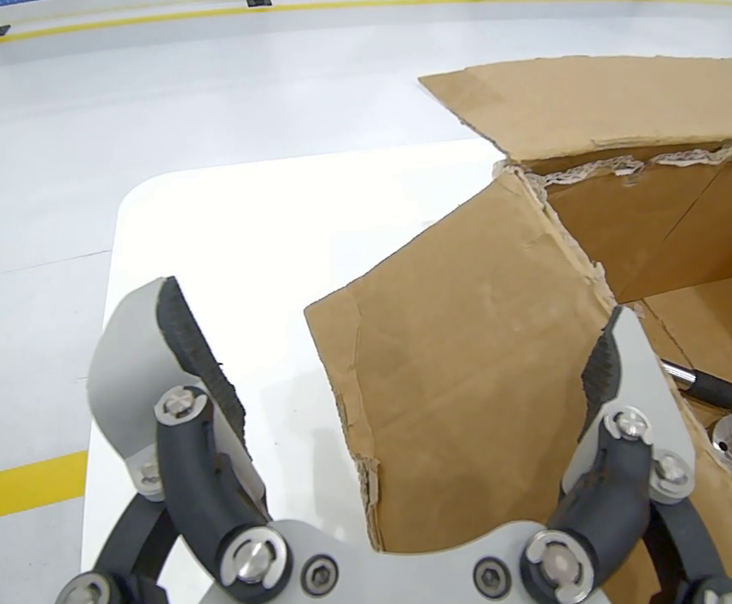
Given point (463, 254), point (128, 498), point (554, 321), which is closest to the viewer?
point (554, 321)

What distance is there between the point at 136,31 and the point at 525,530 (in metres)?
2.63

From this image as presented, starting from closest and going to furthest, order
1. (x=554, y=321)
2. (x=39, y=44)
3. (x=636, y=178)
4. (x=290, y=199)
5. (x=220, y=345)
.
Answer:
(x=554, y=321), (x=636, y=178), (x=220, y=345), (x=290, y=199), (x=39, y=44)

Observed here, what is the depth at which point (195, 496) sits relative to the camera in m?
0.07

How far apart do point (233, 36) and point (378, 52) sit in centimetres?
71.6

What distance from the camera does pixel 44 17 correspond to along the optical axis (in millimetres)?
2054

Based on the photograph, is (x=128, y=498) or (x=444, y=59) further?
(x=444, y=59)

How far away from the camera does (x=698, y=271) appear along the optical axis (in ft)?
1.03

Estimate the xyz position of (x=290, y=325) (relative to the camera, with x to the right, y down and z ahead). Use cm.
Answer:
(-5.5, 1.7, 30.8)

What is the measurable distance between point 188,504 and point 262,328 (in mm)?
238

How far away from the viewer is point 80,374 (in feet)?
3.29

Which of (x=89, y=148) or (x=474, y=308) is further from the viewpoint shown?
(x=89, y=148)

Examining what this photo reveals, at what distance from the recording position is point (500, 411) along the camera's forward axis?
0.403 ft

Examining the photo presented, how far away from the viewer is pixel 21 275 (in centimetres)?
115.8

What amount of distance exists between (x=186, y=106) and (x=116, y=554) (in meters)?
1.87

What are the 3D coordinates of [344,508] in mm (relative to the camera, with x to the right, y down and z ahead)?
(-13, 119, 238)

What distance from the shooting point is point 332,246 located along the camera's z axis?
0.35 meters

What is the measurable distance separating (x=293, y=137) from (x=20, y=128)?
1019 millimetres

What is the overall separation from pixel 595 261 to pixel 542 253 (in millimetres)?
144

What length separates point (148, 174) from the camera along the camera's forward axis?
139.4 cm

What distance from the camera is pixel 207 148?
1478 mm

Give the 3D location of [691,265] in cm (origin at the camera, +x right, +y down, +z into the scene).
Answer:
(25.8, -2.9, 29.7)

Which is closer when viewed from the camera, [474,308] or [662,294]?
[474,308]
